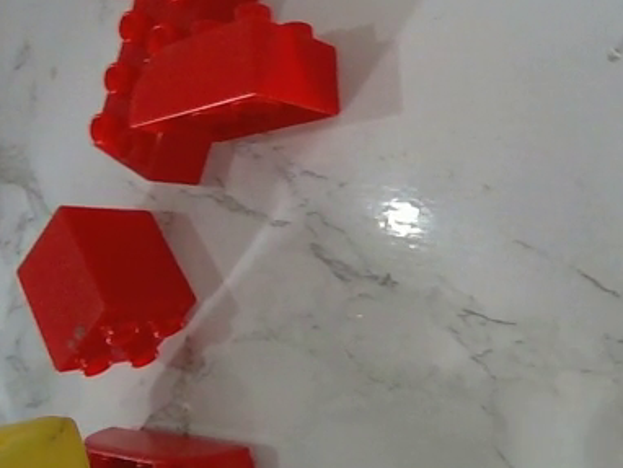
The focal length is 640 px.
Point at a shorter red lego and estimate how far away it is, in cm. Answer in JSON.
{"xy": [247, 75], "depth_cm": 14.9}
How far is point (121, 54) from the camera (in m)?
0.192
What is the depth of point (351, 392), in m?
0.167
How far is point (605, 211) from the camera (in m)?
0.134
